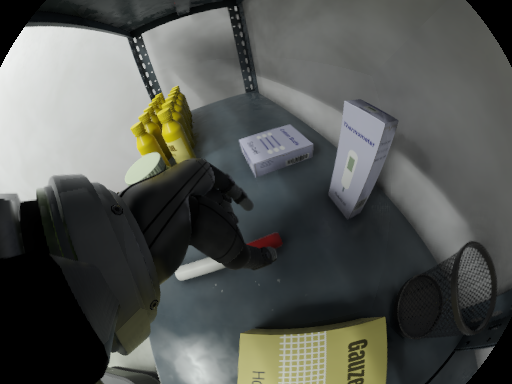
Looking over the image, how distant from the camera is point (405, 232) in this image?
6.67 inches

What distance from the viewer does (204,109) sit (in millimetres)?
564

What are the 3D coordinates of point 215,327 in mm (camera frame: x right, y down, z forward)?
(-44, 148, 143)

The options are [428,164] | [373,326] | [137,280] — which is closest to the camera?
[137,280]

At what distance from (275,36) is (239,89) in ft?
1.401

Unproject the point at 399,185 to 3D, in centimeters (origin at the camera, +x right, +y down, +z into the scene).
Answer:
(20.8, -0.9, 18.8)

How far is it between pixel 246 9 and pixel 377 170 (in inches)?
24.53

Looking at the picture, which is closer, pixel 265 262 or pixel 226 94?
pixel 265 262

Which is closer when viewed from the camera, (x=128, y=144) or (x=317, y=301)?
(x=317, y=301)

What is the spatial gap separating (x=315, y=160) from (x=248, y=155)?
118mm

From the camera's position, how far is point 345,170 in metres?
0.174

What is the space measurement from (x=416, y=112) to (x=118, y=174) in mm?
1142

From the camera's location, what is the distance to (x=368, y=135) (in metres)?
0.121

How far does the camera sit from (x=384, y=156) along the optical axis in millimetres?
130

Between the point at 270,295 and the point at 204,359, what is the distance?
110mm

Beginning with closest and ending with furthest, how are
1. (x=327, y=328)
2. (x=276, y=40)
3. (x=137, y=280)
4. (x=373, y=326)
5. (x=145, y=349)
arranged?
(x=137, y=280) → (x=373, y=326) → (x=327, y=328) → (x=276, y=40) → (x=145, y=349)

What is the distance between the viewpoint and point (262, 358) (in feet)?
0.280

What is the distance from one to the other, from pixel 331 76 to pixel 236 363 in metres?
0.422

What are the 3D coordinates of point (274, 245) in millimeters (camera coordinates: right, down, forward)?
(21, 60, 186)

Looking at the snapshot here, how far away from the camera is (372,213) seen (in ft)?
0.660

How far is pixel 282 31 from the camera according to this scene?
27.0 cm

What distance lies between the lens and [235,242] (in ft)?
0.278

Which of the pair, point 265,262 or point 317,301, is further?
point 317,301
